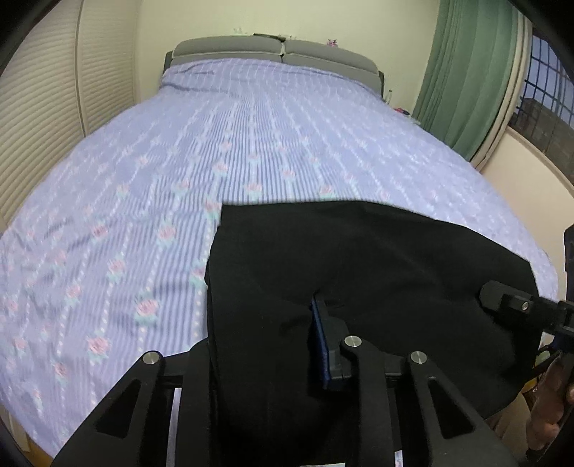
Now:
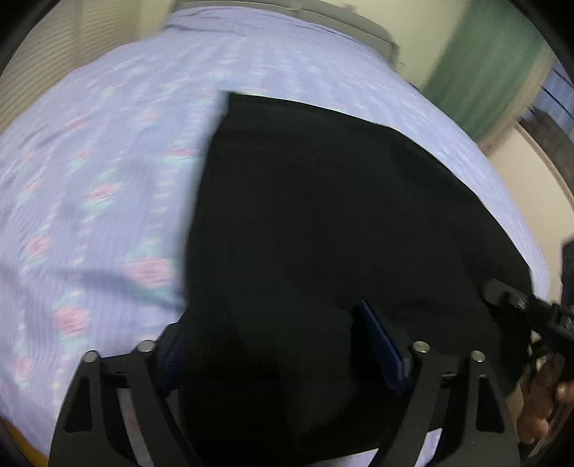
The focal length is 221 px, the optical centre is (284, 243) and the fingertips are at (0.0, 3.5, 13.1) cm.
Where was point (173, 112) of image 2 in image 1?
[187, 228]
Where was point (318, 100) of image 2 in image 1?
[309, 187]
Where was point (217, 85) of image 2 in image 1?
[219, 186]
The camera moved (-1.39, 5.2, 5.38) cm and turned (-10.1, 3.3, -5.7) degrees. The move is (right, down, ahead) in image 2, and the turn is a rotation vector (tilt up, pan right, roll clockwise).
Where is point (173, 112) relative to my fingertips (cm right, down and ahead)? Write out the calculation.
Same point in image 1: (187, 228)
Lens distortion: too large to triangulate
Estimated depth ~ 15.6 cm
Right of the camera ~ -10.1 cm
Down from the camera ~ -11.9 cm
From the fingertips = (right, down, depth) - fingertips = (-10.1, -11.9, 15.6) - (0.0, 3.5, 13.1) = (-10.1, -15.4, 2.5) cm
Between the fingers? no
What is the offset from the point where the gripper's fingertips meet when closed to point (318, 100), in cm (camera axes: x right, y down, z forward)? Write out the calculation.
Same point in image 1: (309, 187)
Lens distortion: too large to triangulate
Estimated depth ~ 23.2 cm
Right of the camera ~ 4.2 cm
Down from the camera ~ -17.8 cm
From the fingertips = (right, down, depth) - fingertips = (4.2, -17.8, 23.2) - (0.0, 3.5, 13.1) = (4.2, -21.3, 10.1) cm
Between the fingers? no
